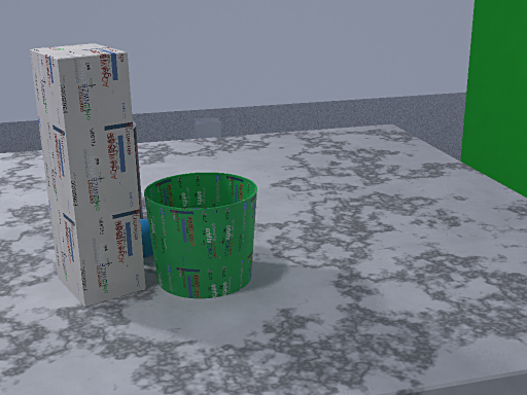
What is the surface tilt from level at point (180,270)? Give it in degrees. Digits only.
85

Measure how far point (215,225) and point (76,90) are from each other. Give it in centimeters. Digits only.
16.2

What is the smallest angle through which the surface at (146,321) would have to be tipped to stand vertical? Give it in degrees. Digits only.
90

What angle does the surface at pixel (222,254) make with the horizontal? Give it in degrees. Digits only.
85

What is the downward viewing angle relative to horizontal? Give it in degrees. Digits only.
20

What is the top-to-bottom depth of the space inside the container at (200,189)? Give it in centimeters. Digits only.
8.3

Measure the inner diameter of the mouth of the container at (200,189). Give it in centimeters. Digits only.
10.2

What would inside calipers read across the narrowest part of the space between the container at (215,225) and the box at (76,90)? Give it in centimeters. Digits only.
0.7

